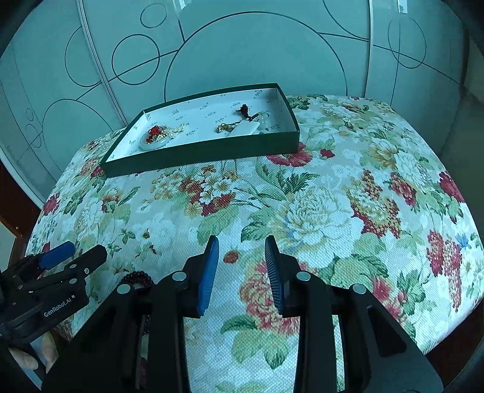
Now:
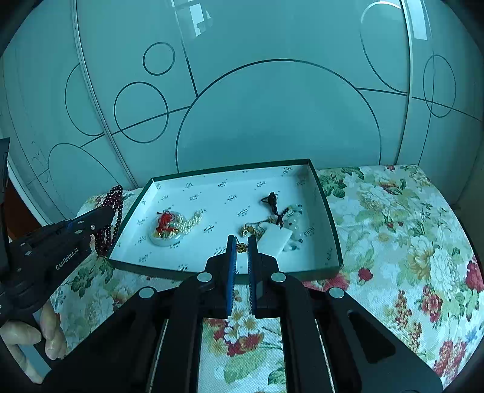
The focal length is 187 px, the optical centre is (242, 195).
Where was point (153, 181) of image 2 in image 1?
[144, 113]
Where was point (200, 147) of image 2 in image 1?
[186, 83]
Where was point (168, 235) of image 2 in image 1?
[156, 138]
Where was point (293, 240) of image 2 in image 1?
[260, 129]
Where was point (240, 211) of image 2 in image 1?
[218, 119]
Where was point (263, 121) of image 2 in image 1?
[239, 58]
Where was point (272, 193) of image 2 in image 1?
[244, 105]
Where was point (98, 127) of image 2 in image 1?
[95, 77]
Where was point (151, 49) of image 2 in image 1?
[147, 9]
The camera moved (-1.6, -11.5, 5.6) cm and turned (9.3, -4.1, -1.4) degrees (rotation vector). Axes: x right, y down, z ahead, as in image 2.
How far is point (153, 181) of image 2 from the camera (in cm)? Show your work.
Match in image 1: (144, 113)
Lens distortion: too large to triangulate
Depth by eye ≈ 38.2 cm
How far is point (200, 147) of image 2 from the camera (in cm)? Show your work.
Match in image 1: (186, 83)
Lens distortion: too large to triangulate
Depth by eye ≈ 39.1 cm
